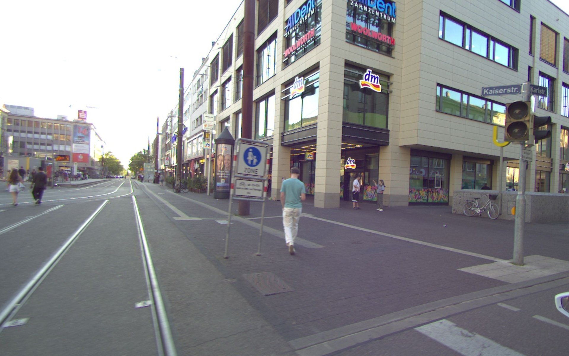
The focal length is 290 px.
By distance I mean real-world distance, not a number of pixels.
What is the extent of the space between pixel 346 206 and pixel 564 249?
1021 cm

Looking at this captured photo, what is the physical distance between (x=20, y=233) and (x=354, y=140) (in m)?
15.2

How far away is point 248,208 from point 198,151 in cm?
3113

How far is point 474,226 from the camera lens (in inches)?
479

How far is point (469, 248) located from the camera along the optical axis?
289 inches

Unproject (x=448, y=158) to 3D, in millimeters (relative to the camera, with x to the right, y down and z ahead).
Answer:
(12041, -1549, 21739)

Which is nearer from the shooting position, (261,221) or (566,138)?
(261,221)

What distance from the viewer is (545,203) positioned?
555 inches

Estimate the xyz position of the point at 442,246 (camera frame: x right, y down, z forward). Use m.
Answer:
(4.06, 1.64, 7.58)

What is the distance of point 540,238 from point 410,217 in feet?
16.2

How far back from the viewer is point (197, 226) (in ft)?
29.3

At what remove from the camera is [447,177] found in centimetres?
2175

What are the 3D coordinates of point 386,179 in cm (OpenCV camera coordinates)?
(629, -6, 1838)

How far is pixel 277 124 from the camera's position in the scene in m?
21.0

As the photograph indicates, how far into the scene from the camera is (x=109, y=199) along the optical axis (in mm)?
16925

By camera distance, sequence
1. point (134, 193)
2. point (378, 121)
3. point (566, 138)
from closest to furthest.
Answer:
1. point (378, 121)
2. point (134, 193)
3. point (566, 138)

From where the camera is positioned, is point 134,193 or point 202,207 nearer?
point 202,207

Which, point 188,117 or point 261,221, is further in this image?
point 188,117

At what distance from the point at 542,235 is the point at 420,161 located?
48276 millimetres

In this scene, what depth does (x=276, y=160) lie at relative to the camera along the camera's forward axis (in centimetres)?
2107

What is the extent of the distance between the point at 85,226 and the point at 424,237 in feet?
32.2

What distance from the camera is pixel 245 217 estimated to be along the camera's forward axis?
39.7 feet

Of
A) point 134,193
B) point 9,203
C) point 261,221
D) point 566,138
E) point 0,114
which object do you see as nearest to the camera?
point 261,221
